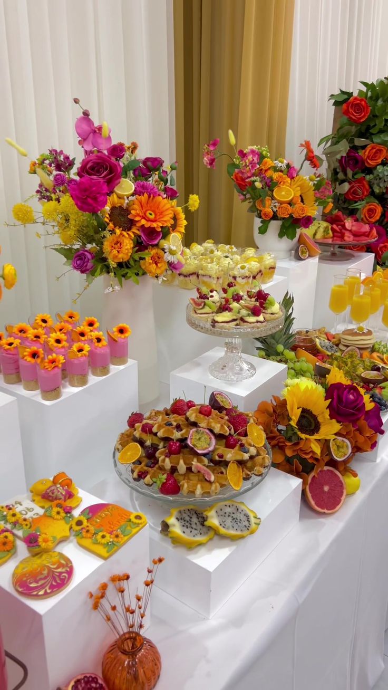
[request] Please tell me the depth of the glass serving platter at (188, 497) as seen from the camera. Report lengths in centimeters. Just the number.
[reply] 170.6
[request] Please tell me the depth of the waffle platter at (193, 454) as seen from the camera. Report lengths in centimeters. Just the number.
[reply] 173.6
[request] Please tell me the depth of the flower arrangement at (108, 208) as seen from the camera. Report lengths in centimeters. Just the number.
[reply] 201.6
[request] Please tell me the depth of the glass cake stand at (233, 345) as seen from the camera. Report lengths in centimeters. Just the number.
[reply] 216.7
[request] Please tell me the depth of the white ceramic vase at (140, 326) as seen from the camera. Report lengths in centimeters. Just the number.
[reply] 222.0
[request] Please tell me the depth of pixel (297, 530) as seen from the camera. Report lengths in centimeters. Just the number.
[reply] 188.0
